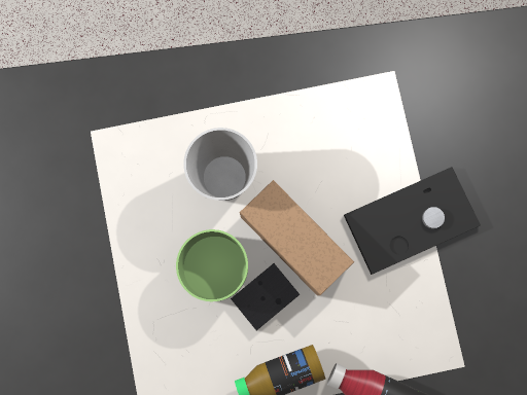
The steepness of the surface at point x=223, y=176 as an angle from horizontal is 0 deg.
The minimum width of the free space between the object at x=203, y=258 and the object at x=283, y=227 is 1.0 in.
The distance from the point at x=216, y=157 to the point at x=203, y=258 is 5.4 in.
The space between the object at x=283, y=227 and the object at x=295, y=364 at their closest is 2.4 in.
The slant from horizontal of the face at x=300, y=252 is 0 deg.
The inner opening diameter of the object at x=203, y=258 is 3.3 in.
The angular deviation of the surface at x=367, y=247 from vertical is 89 deg.
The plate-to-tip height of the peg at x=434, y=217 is 0.3 in.
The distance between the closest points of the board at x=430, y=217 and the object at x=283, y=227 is 0.8 in.
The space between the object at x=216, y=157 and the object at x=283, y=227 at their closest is 0.6 in.
